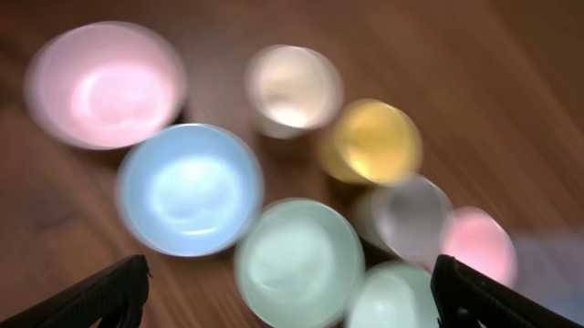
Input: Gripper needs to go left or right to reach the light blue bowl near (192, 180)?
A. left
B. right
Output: A.
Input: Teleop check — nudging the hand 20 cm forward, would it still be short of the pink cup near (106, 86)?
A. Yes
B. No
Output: A.
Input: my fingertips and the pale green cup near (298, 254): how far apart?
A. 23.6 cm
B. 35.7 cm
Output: A.
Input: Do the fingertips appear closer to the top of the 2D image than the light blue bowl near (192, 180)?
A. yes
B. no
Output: B.
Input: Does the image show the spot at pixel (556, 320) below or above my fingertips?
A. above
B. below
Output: B.
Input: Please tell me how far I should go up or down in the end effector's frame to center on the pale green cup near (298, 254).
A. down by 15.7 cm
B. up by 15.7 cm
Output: A.
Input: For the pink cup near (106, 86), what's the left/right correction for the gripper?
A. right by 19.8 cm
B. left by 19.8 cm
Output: B.
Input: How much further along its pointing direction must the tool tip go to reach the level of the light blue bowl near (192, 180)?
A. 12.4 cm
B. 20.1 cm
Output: B.
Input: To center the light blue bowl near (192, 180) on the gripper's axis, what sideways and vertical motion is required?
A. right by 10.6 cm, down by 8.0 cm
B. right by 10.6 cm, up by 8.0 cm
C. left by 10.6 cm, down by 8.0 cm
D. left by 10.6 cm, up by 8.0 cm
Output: C.
